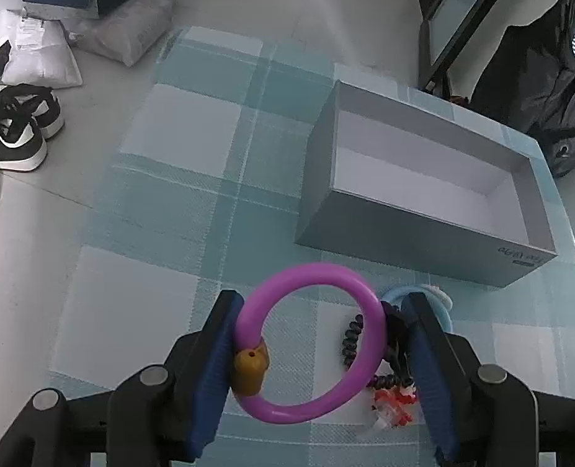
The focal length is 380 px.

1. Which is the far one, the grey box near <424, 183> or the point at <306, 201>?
The grey box near <424, 183>.
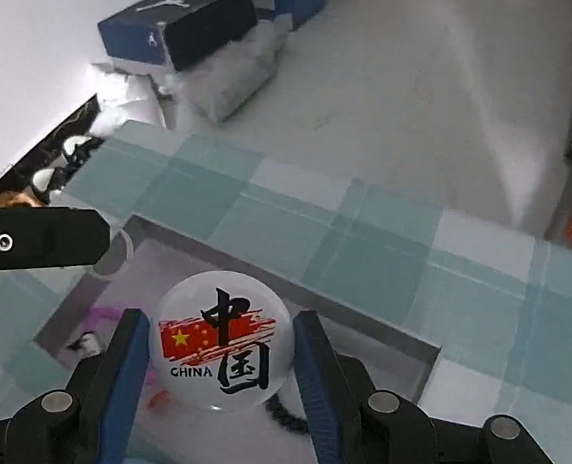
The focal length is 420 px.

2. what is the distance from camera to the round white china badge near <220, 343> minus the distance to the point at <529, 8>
-122.9 centimetres.
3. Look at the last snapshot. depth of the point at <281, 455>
20.0 centimetres.
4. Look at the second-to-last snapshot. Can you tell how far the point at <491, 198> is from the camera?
31.1 centimetres.
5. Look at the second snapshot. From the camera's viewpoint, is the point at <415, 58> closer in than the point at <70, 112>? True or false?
False.
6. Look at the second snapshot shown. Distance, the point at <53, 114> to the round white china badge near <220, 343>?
105.0 centimetres.
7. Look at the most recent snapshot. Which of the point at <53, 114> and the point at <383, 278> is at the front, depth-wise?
The point at <383, 278>.
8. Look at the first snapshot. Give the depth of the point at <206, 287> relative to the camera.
21.4 centimetres.
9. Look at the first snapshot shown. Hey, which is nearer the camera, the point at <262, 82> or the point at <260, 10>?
The point at <262, 82>.
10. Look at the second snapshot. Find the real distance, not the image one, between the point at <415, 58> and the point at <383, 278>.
107.0 centimetres.
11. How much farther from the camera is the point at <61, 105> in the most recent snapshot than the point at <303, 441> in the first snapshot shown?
74.7 centimetres.
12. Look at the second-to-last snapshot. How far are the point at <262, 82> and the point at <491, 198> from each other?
23.0 centimetres.
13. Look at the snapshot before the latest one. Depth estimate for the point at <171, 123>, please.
26.2 centimetres.
